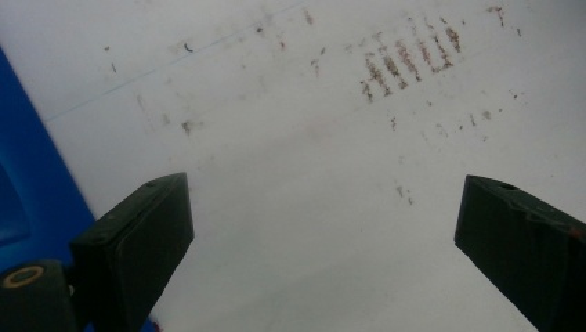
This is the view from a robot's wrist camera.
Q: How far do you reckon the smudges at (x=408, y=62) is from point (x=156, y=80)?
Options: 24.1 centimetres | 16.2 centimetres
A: 16.2 centimetres
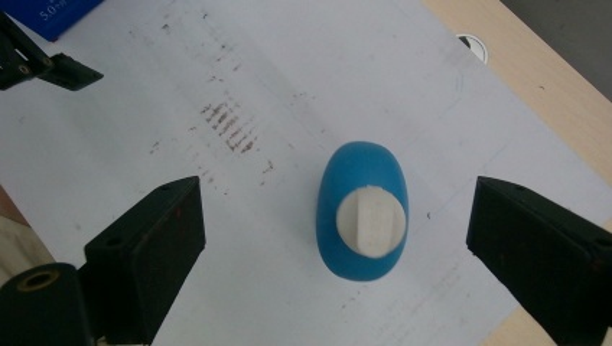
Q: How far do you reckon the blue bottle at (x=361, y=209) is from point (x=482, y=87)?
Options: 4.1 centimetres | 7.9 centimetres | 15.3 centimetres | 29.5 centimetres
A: 29.5 centimetres
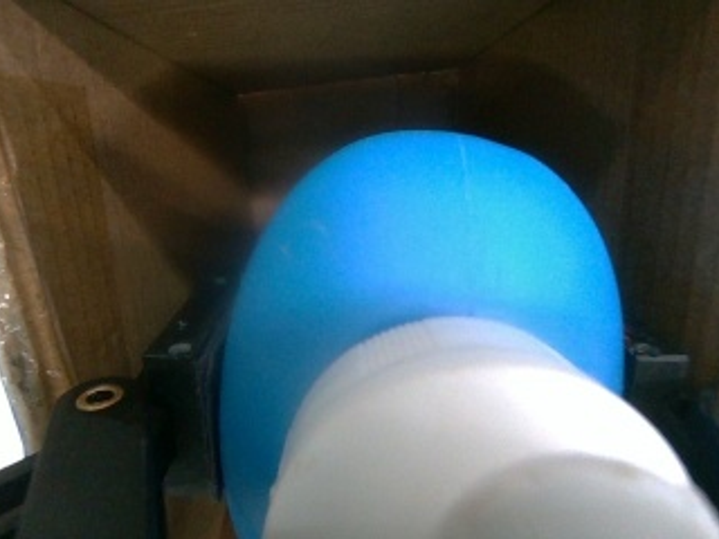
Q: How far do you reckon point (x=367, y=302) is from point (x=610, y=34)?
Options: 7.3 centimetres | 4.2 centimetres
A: 7.3 centimetres
